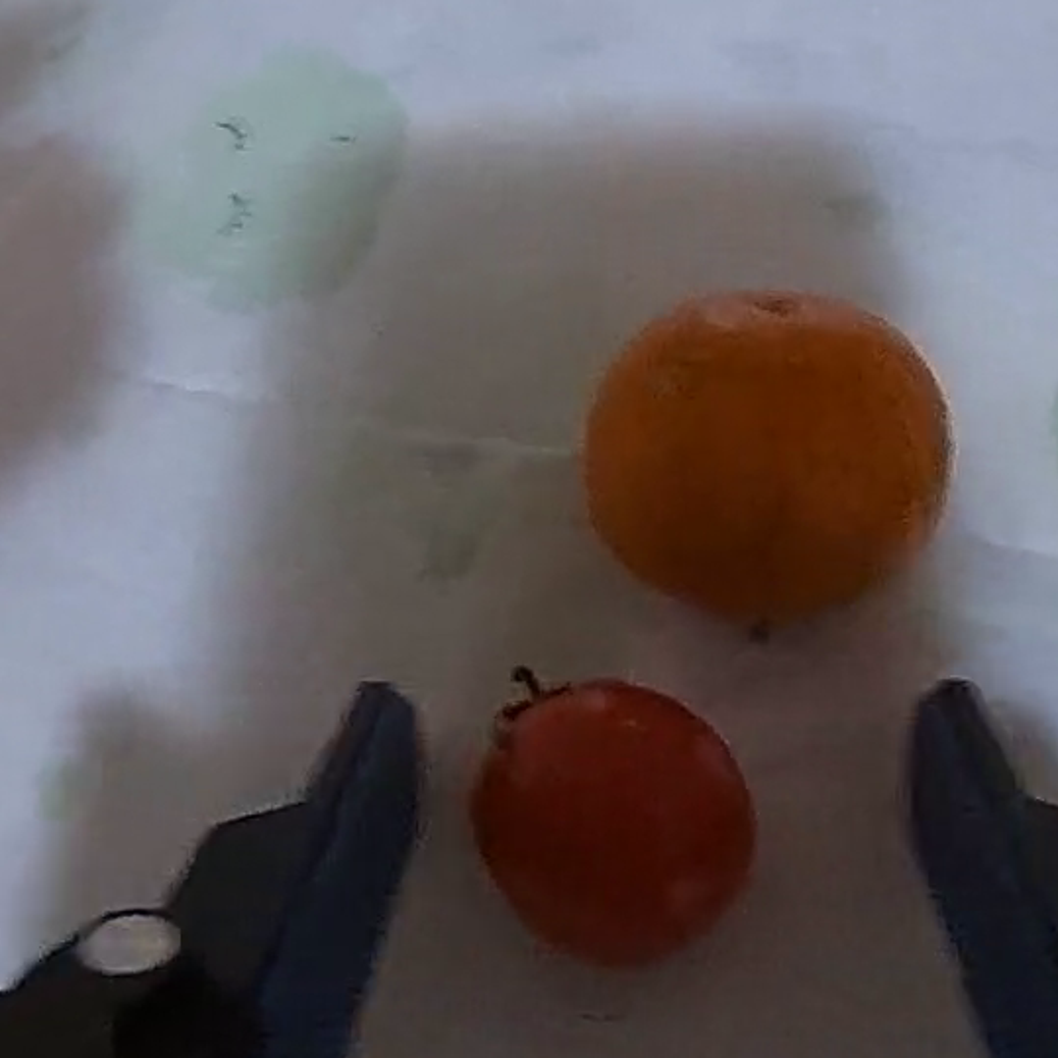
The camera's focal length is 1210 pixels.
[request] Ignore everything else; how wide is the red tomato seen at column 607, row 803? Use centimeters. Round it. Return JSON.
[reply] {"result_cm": 3}
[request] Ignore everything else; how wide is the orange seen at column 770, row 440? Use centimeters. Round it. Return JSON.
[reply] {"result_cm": 4}
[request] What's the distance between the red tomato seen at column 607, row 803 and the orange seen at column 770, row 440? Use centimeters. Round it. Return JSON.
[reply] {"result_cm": 4}
